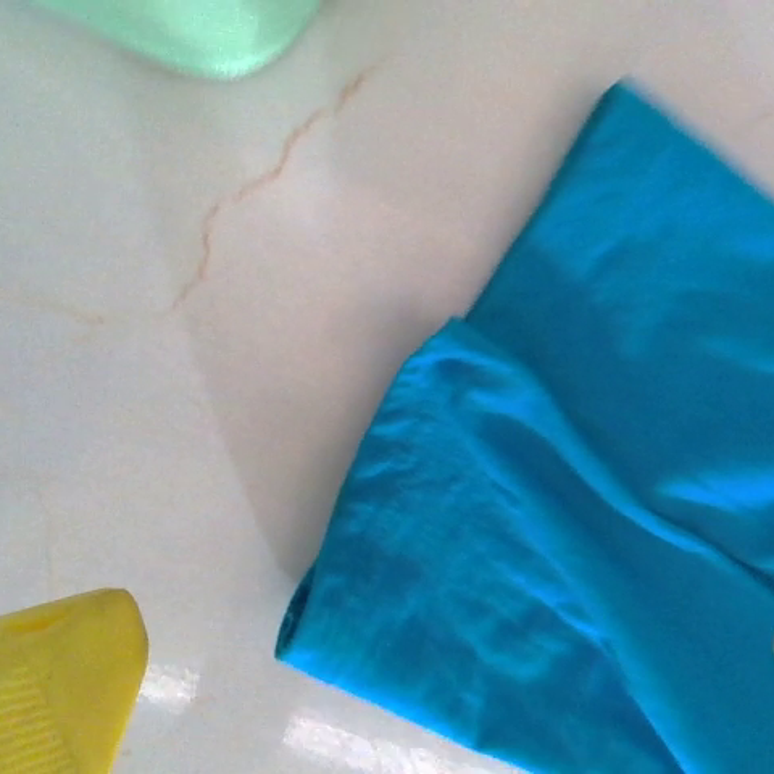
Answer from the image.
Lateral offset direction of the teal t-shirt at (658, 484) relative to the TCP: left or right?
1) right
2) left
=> 1)
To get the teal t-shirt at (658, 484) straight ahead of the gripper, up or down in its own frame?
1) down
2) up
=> 1)
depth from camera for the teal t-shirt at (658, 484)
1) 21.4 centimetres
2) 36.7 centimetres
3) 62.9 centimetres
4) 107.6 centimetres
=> 1)
